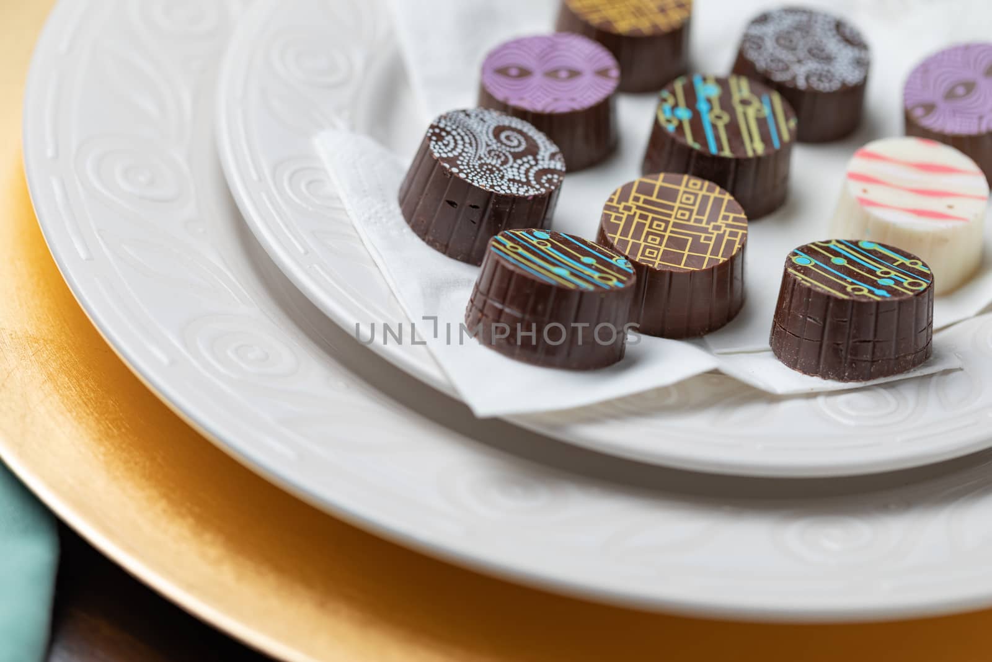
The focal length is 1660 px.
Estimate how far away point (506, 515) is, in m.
0.263
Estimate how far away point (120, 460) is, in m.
0.276
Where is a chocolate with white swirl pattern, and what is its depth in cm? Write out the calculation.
Location: (496, 152)
Opposite edges: (429, 129), (563, 175)
Apparent span = √((563 − 429)² + (175 − 129)²) = 142 px
Real span ≈ 2.7 cm
Distance = focal length × real span / apparent span = 1660 × 2.7 / 142 = 31.6 cm
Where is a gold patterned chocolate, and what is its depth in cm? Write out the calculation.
Location: (674, 223)
Opposite edges: (602, 215), (746, 230)
Apparent span = √((746 − 602)² + (230 − 215)²) = 145 px
Real span ≈ 2.7 cm
Distance = focal length × real span / apparent span = 1660 × 2.7 / 145 = 30.9 cm
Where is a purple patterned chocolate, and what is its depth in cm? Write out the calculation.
Location: (550, 74)
Opposite edges: (482, 74), (619, 74)
Apparent span = 619 − 482 = 137 px
Real span ≈ 2.8 cm
Distance = focal length × real span / apparent span = 1660 × 2.8 / 137 = 33.9 cm
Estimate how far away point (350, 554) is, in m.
0.269
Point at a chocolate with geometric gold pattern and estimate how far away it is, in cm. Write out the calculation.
Location: (679, 252)
Opposite edges: (651, 175), (708, 332)
Apparent span = √((708 − 651)² + (332 − 175)²) = 167 px
Real span ≈ 3.1 cm
Distance = focal length × real span / apparent span = 1660 × 3.1 / 167 = 30.8 cm
